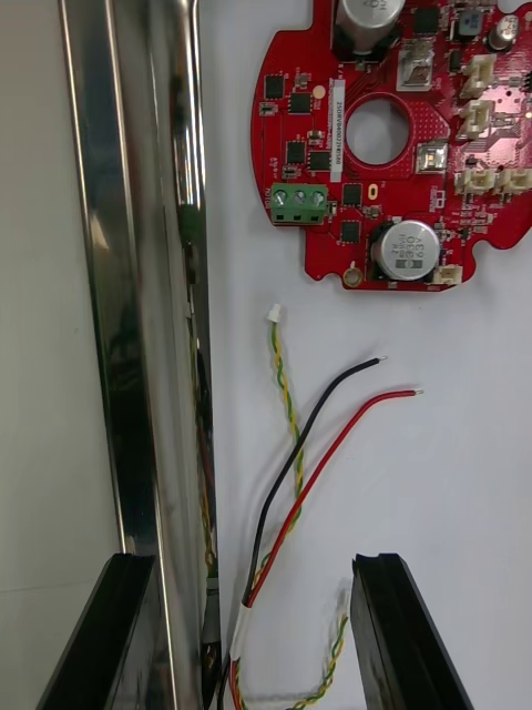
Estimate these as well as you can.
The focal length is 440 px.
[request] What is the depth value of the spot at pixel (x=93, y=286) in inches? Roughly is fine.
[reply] about 4 inches
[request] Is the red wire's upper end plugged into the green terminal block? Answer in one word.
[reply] No
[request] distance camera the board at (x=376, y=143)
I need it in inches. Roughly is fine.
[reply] about 5 inches
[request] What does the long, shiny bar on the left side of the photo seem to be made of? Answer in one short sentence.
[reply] It seems to be made of polished metal.
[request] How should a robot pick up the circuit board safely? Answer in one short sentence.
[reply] Grip it gently by its edges, without pressing on the components.
